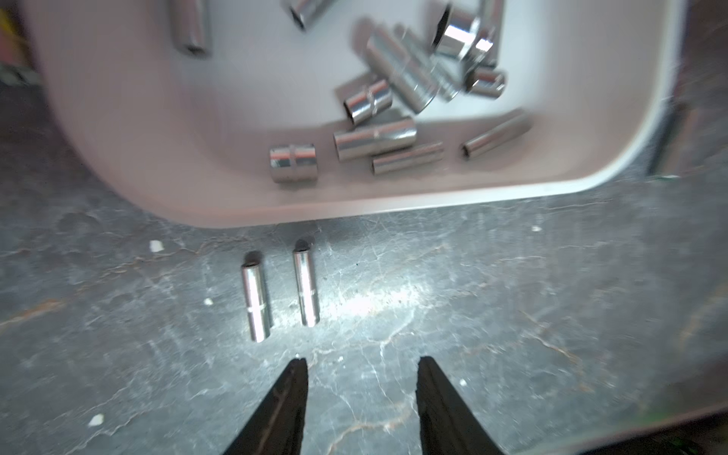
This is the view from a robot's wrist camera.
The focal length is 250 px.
The actual distance between the spot at pixel x=410, y=160 and the spot at pixel x=301, y=17 is close to 9.6 centimetres.
In this image, the depth of the spot at pixel x=93, y=55 is roughly 9.2 centimetres.
The spot at pixel x=93, y=55 lies at a distance from the spot at pixel x=112, y=236 of about 9.9 centimetres.
From where the picture was taken, the spot at pixel x=301, y=17 is about 14.2 centimetres away.
The distance from the camera to the spot at pixel x=410, y=160 is 15.7 centimetres.
